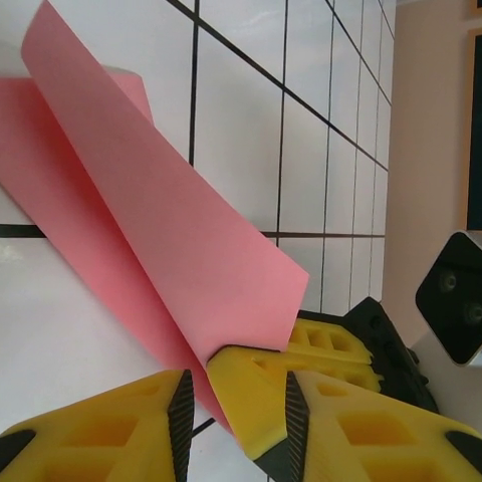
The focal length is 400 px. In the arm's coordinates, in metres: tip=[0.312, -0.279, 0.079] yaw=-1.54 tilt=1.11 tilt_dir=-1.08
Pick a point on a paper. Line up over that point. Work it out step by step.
Paper: at (190, 276)
Spot straight below the gripper: (51, 343)
Offset right in the image ≈ 0.021 m
Offset up in the image ≈ 0.022 m
Image right, in the arm's axes = (cos(yaw), sin(yaw)) = (cos(-1.54), sin(-1.54)) = (0.031, -1.000)
Image up, in the arm's axes = (-sin(yaw), cos(yaw)) = (1.000, 0.031)
Move = offset right × image right + offset up × image up = 0.021 × (0.031, -1.000) + 0.022 × (1.000, 0.031) = (0.023, -0.020) m
Goal = tip + move = (0.312, -0.279) + (0.023, -0.020) = (0.335, -0.299) m
Distance to move = √(0.023² + (-0.020)²) = 0.030 m
Lined up before moving (within 0.02 m)? 0.030 ≥ 0.02, so no
